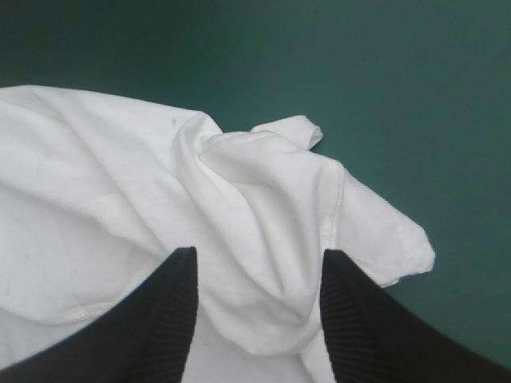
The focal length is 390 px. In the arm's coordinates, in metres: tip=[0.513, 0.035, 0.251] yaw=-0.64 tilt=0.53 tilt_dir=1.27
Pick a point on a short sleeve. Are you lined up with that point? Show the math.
Short sleeve: pixel (389, 246)
Where the gripper would land: (291, 252)
Offset right in the image: about 0.060 m
Offset up in the image: about 0.005 m
Image right, in the arm's axes = (cos(yaw), sin(yaw)) = (cos(-0.64), sin(-0.64)) = (0.802, -0.597)
Image up, in the arm's axes = (-sin(yaw), cos(yaw)) = (0.597, 0.802)
Move = offset right * image right + offset up * image up = 0.060 * (0.802, -0.597) + 0.005 * (0.597, 0.802) = (0.051, -0.032) m
Target = tip + move = (0.513, 0.035) + (0.051, -0.032) = (0.564, 0.003) m
Length of the move = sqrt(0.051^2 + (-0.032)^2) = 0.060 m
Lined up (within 0.02 m)? 0.060 >= 0.02, so no
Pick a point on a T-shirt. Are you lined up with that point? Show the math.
T-shirt: pixel (114, 181)
Where the gripper would land: (291, 252)
Offset right in the image: about -0.126 m
Offset up in the image: about 0.045 m
Image right, in the arm's axes = (cos(yaw), sin(yaw)) = (cos(-0.64), sin(-0.64)) = (0.802, -0.597)
Image up, in the arm's axes = (-sin(yaw), cos(yaw)) = (0.597, 0.802)
Move = offset right * image right + offset up * image up = -0.126 * (0.802, -0.597) + 0.045 * (0.597, 0.802) = (-0.074, 0.111) m
Target = tip + move = (0.513, 0.035) + (-0.074, 0.111) = (0.439, 0.146) m
Length of the move = sqrt((-0.074)^2 + 0.111^2) = 0.133 m
Lined up (within 0.02 m)? 0.133 >= 0.02, so no
